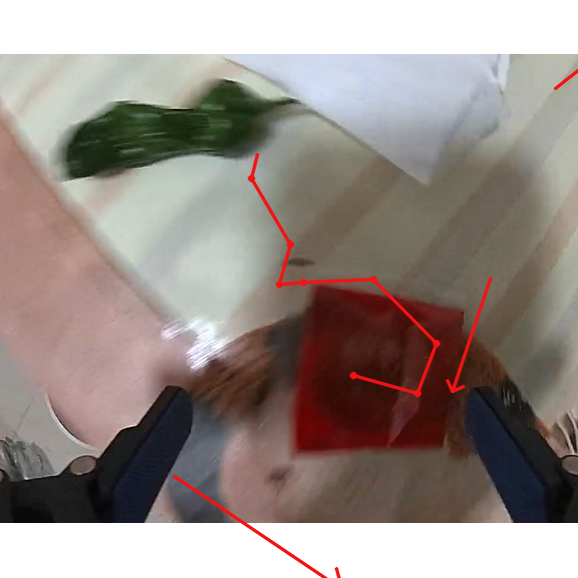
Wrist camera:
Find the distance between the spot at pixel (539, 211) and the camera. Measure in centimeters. 15.7
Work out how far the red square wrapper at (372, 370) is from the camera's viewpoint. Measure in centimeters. 15.3
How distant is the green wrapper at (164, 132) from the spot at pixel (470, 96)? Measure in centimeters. 14.8
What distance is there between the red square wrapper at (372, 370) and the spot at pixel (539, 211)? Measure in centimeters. 12.2
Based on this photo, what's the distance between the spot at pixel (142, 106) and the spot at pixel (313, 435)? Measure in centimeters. 16.7
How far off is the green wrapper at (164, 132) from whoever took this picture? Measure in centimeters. 14.3
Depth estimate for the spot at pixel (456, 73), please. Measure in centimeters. 14.2
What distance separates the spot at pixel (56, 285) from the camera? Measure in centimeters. 15.6
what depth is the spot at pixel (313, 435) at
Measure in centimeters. 15.4
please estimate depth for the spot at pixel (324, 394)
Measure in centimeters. 15.4
